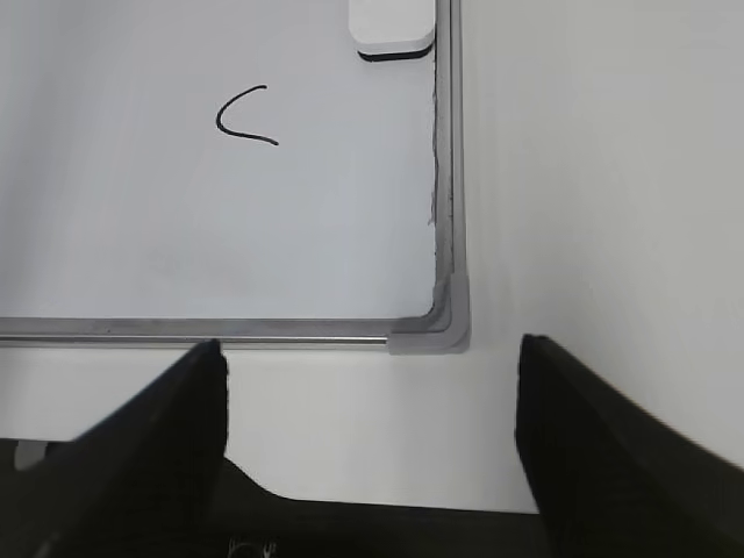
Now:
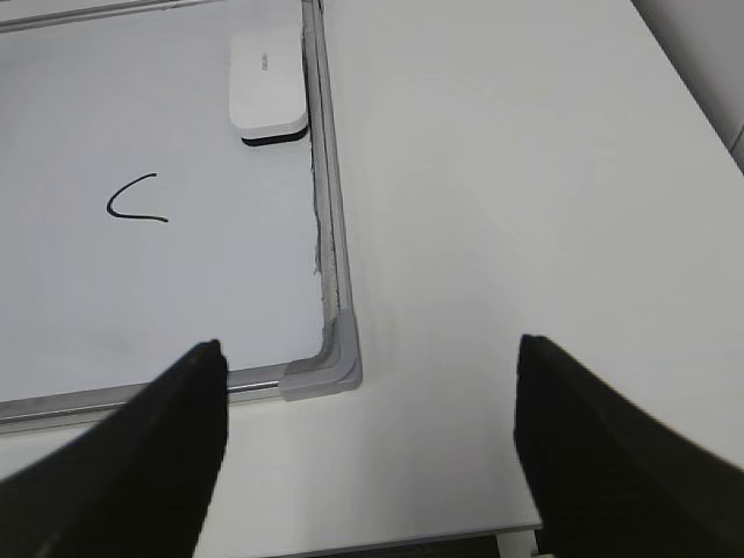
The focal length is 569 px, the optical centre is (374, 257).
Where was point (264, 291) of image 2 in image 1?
[374, 236]
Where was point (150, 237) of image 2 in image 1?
[260, 161]
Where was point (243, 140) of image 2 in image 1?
[361, 54]
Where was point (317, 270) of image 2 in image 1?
[432, 220]
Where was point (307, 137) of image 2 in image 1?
[431, 56]
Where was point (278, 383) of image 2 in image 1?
[385, 339]
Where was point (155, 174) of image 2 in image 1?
[264, 87]
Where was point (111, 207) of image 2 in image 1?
[220, 121]
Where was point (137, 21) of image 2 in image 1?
out of view
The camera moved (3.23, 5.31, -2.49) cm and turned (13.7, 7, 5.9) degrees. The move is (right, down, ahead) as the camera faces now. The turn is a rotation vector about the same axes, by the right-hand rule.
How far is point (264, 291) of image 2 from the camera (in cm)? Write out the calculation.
Match in image 1: (374, 236)
Lens distortion: small
With the camera's turn undone = (374, 236) rotated by (-13.7, -7, -5.9) degrees = (308, 378)
Shift in y = 378 - 291 = 87 px
Pixels from centre = 378 - 257 = 121 px
Depth = (focal length × move down - pixels from centre × move ahead) / shift = (569 × 5.31 - 121 × (-2.49)) / 87 = (3021.39 - (-301.29)) / 87 = 3322.68 / 87 = 38.2 cm
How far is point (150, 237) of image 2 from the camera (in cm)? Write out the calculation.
Match in image 1: (260, 161)
Lens distortion: small
With the camera's turn undone = (260, 161) rotated by (-13.7, -7, -5.9) degrees = (184, 313)
Shift in y = 313 - 237 = 76 px
Pixels from centre = 313 - 257 = 56 px
Depth = (focal length × move down - pixels from centre × move ahead) / shift = (569 × 5.31 - 56 × (-2.49)) / 76 = (3021.39 - (-139.44)) / 76 = 3160.83 / 76 = 41.6 cm
